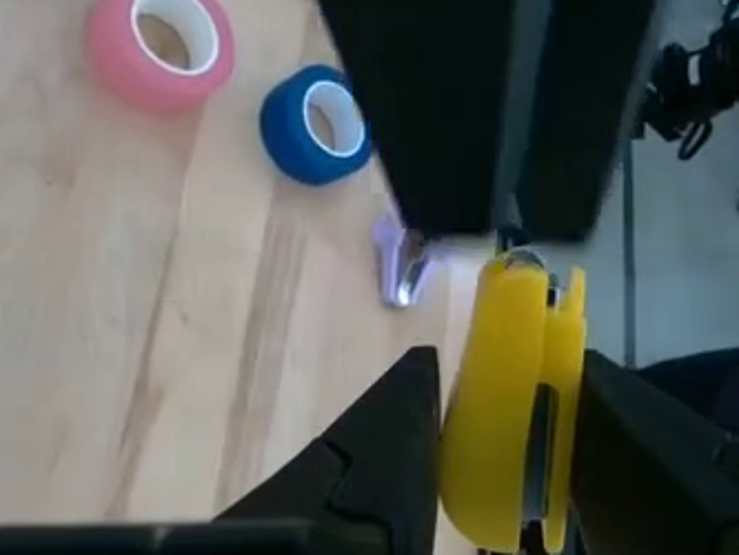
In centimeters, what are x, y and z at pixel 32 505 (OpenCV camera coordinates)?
(-12.3, 8.3, 27.7)

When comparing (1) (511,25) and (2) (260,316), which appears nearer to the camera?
(1) (511,25)

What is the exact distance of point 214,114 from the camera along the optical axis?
36.1 cm

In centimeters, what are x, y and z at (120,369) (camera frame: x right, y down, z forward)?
(-10.2, 3.8, 30.8)

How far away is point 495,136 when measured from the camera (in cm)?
7.9

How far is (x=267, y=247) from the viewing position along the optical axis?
1.212 feet

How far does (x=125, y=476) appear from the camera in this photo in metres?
0.302

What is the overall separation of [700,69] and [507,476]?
0.714 m

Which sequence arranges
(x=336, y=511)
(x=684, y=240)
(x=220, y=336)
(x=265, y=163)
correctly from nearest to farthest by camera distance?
(x=336, y=511), (x=220, y=336), (x=265, y=163), (x=684, y=240)

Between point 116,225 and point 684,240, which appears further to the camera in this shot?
point 684,240

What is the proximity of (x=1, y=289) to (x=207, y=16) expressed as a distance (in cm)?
15.1

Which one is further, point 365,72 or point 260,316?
point 260,316

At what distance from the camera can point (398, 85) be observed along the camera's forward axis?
8.0 centimetres

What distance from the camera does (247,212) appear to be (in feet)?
1.195

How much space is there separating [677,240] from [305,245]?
2.661m

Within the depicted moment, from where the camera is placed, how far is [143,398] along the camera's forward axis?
0.312 metres

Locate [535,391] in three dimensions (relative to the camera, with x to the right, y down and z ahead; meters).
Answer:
(0.022, 0.015, 0.092)

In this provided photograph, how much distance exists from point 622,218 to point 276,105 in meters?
2.269

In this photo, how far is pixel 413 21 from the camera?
7.6 cm

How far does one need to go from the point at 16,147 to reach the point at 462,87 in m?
0.265

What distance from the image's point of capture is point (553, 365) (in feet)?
0.302

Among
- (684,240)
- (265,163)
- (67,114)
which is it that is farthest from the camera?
(684,240)

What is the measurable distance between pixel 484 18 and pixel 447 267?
0.391m
